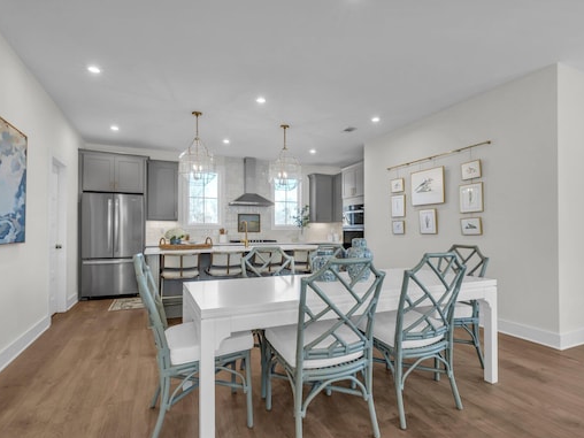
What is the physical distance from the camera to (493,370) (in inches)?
96.0

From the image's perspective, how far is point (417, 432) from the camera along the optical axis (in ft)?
6.10

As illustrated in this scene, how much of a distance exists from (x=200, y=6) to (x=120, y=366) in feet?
9.46

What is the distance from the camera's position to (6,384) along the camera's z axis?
8.43 ft

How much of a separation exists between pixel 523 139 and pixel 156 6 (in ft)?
11.6

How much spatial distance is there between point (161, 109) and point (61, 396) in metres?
3.35

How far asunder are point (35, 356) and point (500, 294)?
15.3 feet

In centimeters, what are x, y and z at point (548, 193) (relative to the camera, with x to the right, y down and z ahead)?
(250, -24, 322)

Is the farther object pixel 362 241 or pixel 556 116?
pixel 556 116

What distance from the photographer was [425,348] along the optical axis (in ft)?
6.74

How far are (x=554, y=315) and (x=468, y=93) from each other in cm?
252

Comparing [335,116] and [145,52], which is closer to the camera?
[145,52]

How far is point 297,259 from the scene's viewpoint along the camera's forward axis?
4854mm

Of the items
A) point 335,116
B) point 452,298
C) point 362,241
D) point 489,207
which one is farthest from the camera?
point 335,116

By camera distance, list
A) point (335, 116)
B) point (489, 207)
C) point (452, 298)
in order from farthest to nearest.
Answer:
point (335, 116) > point (489, 207) > point (452, 298)

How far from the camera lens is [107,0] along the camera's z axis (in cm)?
237

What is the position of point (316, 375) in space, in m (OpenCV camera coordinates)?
(0.13, 0.81, 1.74)

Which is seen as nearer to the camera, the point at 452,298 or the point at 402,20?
the point at 452,298

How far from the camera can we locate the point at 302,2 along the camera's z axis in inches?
93.0

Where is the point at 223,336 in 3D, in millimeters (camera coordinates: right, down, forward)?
(-336, 581, 1677)

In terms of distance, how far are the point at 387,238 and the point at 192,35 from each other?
3.92m

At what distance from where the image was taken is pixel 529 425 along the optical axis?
6.27 ft

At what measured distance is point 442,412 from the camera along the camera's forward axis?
207 cm
